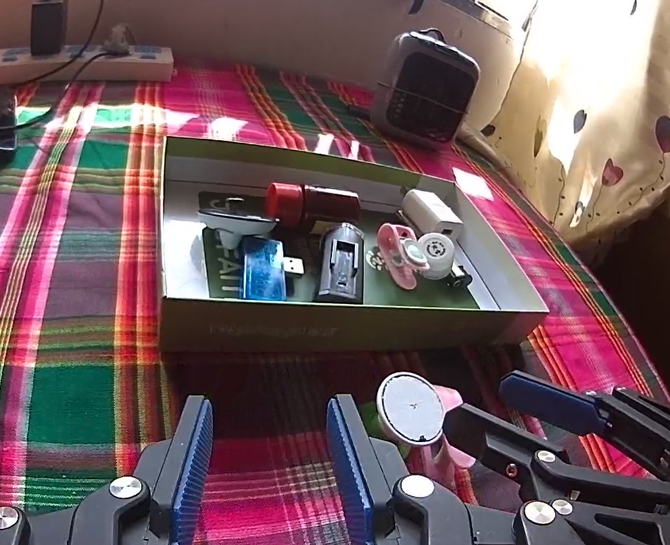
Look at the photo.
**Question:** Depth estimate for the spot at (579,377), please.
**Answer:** 0.284 metres

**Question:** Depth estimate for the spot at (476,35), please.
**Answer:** 0.612 metres

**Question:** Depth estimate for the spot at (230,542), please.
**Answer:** 0.126 metres

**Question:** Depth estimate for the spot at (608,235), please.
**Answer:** 0.654 metres

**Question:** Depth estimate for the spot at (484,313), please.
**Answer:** 0.228 metres

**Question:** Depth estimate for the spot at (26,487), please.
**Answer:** 0.107 metres

